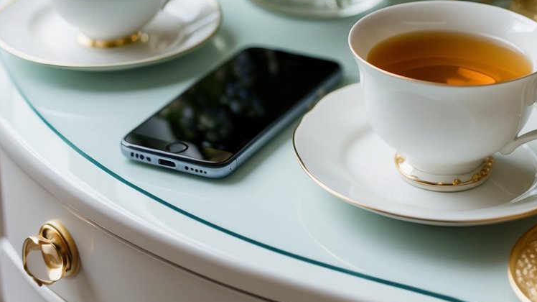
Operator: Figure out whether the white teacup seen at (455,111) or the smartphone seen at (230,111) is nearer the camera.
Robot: white teacup
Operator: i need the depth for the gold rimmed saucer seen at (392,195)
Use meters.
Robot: 0.705
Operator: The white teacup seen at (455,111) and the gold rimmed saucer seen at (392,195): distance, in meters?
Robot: 0.059
